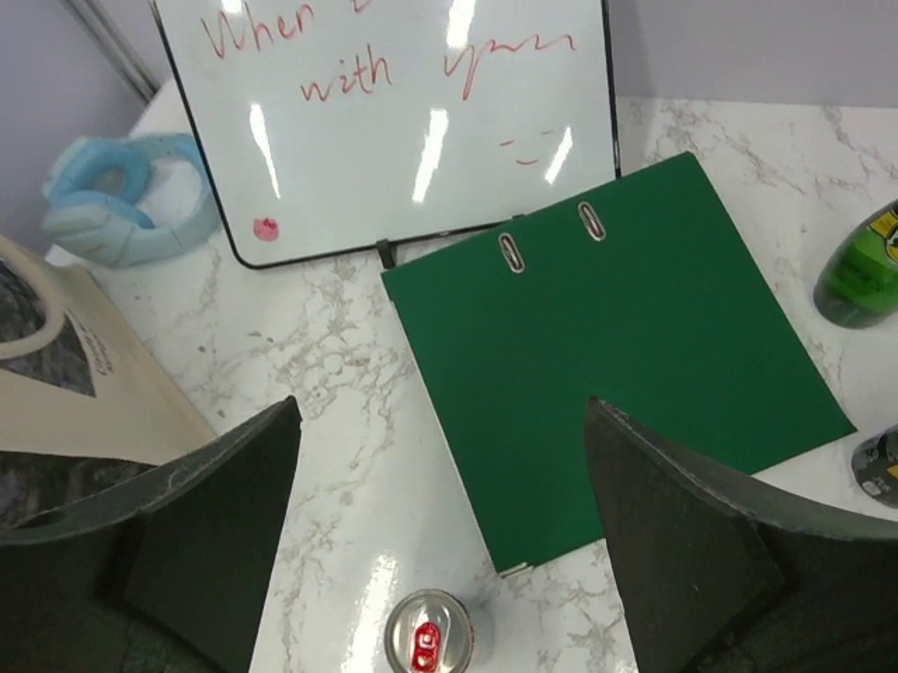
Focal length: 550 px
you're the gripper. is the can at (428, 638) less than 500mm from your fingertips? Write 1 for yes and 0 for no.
1

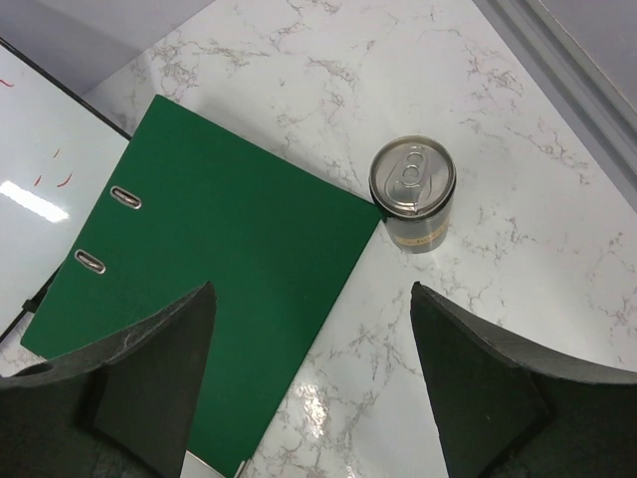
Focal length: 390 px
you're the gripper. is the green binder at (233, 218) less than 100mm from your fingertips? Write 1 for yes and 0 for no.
0

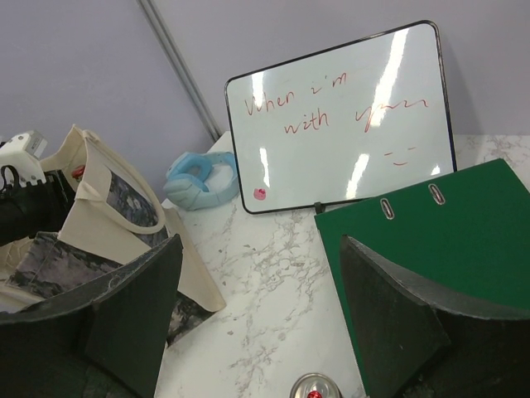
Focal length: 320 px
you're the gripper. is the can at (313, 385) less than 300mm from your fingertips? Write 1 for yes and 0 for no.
1

